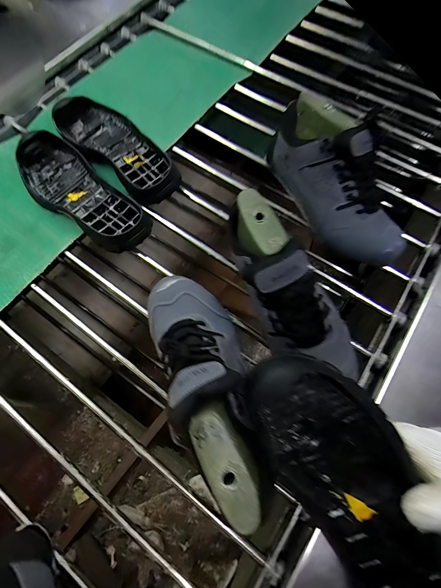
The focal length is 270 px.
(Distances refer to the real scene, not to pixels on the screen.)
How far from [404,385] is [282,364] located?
0.202 meters

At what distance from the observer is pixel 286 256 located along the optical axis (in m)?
0.286

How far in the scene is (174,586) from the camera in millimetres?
477

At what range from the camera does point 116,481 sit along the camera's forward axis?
1.749 ft

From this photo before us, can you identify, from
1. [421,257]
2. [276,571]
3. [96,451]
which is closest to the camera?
[276,571]

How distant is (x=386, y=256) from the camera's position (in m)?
0.407

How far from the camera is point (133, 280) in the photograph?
0.780 meters

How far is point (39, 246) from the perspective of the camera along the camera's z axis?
456 mm

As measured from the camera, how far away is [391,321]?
405mm

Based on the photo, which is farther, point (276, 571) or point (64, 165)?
point (64, 165)

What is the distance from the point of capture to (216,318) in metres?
0.346

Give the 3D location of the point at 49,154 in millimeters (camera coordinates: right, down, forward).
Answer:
(-320, -261, 510)

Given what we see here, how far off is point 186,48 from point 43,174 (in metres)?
0.433

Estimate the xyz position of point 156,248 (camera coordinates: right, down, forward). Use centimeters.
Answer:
(-19.2, -13.5, 81.7)

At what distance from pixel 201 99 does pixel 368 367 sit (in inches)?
23.21

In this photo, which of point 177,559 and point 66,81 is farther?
point 66,81

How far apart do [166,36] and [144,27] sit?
0.064m

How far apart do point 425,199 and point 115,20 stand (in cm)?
76.9

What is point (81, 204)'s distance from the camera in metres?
0.464

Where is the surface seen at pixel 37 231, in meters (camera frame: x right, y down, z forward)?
(-0.312, -0.106, 0.466)

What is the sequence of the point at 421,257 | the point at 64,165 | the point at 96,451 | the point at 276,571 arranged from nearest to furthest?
1. the point at 276,571
2. the point at 421,257
3. the point at 64,165
4. the point at 96,451

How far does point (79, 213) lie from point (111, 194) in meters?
0.061
